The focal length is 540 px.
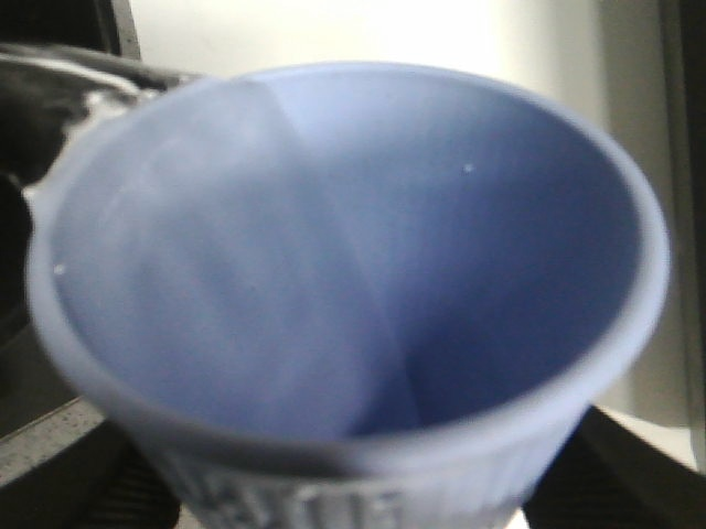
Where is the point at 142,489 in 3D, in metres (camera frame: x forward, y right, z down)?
(0.083, -0.033, 0.036)

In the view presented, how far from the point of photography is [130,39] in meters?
0.37

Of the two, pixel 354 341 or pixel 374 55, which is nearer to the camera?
pixel 354 341

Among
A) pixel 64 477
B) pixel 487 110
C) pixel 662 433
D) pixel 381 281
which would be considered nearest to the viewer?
pixel 64 477

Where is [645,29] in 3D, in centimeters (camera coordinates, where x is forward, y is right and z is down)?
(27.7, 14.6, -11.4)

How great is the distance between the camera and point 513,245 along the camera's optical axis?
113 mm

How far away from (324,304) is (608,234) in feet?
0.25

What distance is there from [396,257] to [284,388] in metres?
0.04

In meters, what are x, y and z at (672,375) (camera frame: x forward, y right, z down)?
(0.309, 0.178, 0.069)

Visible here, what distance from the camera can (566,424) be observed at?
7.0 centimetres

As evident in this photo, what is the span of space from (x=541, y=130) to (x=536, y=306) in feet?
0.11

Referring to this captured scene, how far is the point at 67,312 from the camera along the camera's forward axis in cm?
6.9

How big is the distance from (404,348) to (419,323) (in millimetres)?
11

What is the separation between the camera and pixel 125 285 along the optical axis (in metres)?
0.09

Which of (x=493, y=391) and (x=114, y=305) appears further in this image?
(x=493, y=391)

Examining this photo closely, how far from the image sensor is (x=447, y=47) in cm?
31.0

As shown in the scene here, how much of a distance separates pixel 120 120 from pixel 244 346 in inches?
2.26

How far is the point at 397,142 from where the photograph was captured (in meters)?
0.12

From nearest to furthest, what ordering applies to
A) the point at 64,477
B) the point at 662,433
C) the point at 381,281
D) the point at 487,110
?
the point at 64,477 < the point at 487,110 < the point at 381,281 < the point at 662,433

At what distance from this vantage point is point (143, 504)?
0.275ft

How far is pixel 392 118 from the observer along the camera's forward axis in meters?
0.12

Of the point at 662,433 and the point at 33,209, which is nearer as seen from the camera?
the point at 33,209

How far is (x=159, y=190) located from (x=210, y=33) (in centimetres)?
29.6
